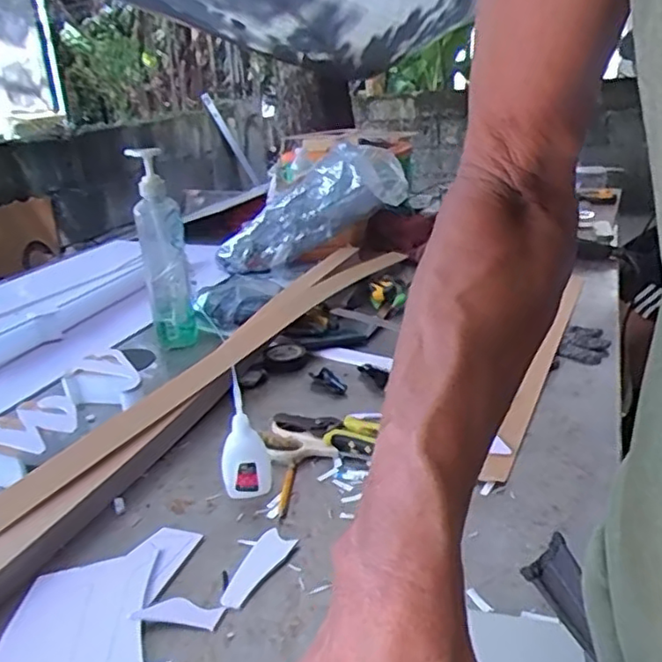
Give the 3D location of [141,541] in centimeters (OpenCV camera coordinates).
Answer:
(-16.1, 17.9, 53.3)

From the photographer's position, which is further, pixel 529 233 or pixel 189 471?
pixel 189 471

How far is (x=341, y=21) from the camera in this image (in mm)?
2284

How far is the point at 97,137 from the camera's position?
252.4 cm

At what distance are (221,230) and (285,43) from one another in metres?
1.288

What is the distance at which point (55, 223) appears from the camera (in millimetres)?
2319

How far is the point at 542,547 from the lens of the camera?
510mm

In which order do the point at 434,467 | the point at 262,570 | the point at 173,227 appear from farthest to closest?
the point at 173,227, the point at 262,570, the point at 434,467

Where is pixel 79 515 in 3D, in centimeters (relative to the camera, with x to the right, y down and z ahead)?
(-22.2, 16.3, 55.3)

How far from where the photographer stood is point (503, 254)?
31.3 centimetres

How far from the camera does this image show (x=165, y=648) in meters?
0.434

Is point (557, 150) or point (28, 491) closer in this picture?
point (557, 150)

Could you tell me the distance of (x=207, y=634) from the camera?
1.450 ft

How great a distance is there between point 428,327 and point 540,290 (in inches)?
2.66

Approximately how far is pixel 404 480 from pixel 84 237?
2497 millimetres

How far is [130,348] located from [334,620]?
786 millimetres

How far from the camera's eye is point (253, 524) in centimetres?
55.5

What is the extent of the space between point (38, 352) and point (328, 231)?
0.591 metres

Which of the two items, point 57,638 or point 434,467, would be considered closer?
point 434,467

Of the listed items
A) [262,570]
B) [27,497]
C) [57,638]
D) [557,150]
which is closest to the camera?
[557,150]

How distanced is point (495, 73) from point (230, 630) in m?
0.394

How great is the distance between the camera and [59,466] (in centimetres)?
58.3

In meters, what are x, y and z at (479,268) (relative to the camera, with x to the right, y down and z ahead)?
(0.073, -0.031, 0.307)
